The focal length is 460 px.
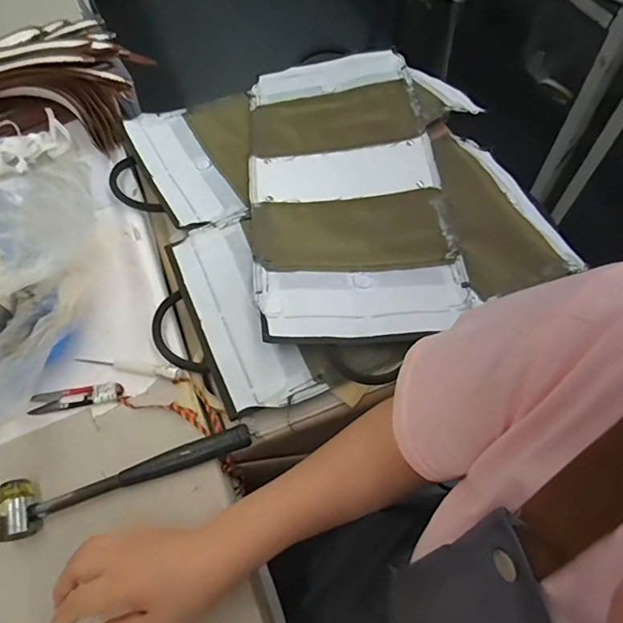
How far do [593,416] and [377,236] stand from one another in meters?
0.41

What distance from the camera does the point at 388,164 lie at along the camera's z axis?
24.95 inches

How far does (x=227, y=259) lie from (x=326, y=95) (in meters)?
0.34

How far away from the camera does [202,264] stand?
0.55 metres

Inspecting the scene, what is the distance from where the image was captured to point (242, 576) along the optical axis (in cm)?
36.0

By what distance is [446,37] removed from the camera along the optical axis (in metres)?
1.48

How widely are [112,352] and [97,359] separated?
1.8 centimetres

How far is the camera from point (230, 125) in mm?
694

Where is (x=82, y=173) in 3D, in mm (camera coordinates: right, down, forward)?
(-276, -167, 556)

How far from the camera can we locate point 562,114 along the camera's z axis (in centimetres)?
124.7

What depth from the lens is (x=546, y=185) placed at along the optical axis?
4.695ft

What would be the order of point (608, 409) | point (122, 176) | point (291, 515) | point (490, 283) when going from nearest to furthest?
point (608, 409) < point (291, 515) < point (490, 283) < point (122, 176)

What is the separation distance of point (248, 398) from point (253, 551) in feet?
0.51

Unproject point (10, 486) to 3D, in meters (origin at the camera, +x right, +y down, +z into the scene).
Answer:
(-0.289, 0.169, 0.444)

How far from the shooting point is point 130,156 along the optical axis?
0.65m

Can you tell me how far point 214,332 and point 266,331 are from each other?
0.226 feet

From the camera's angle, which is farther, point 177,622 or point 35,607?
point 35,607

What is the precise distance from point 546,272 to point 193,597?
47.8 centimetres

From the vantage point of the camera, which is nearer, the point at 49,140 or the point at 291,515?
the point at 291,515

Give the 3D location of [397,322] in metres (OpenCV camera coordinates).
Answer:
(0.096, 0.012, 0.511)

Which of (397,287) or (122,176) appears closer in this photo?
(397,287)

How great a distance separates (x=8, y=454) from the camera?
478 millimetres

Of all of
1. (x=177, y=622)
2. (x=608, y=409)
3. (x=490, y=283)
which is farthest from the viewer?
(x=490, y=283)
